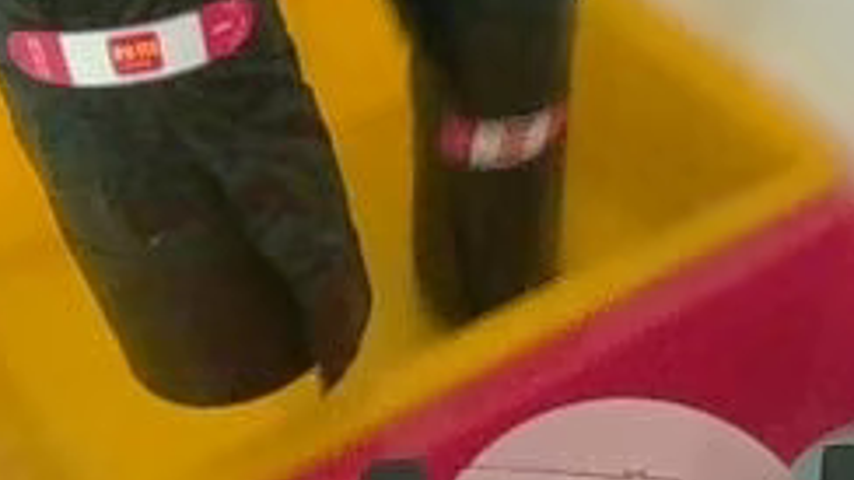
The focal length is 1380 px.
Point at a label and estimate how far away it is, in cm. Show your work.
Position in the image: (159, 50)
Opposite edges: (14, 68), (252, 27)
Size in the image = √((252 − 14)² + (68 − 27)²) = 242 px
Physical size ≈ 3.6 cm
Depth = focal length × physical size ÷ size in the image = 1380 × 3.6 ÷ 242 = 20.5 cm
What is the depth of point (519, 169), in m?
0.351
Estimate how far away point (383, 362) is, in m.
0.374
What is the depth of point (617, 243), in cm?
40.8
